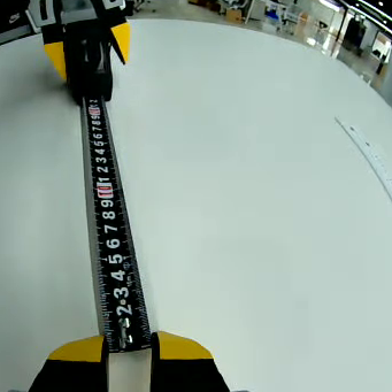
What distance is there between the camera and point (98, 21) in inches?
7.83

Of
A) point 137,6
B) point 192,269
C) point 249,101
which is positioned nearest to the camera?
point 192,269

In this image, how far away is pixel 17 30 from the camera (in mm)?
668

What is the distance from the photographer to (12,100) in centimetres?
21.5

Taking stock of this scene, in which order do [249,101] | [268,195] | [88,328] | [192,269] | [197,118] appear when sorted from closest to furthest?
[88,328] < [192,269] < [268,195] < [197,118] < [249,101]

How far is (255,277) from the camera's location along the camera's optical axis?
0.497 feet

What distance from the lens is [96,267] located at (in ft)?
0.405

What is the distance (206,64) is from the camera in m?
0.312

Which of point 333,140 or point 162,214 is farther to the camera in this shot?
point 333,140

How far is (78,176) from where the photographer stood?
0.168 meters

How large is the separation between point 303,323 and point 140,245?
125 millimetres

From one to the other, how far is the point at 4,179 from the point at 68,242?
0.289 feet

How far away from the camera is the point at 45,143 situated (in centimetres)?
18.2

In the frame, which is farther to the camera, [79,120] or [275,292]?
[79,120]

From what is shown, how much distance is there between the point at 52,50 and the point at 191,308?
273mm

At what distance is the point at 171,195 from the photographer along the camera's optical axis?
17.3cm

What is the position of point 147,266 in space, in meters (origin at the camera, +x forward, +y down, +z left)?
(0.140, 0.042, 0.028)

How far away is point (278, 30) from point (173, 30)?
420.2cm

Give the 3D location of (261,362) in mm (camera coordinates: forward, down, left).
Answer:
(120, 98, -47)

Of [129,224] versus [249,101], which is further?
[249,101]

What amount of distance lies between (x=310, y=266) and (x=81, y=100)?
0.259 meters

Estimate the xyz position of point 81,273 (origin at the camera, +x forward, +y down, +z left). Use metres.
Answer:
(0.128, 0.047, 0.067)

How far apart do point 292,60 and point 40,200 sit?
51.2 cm
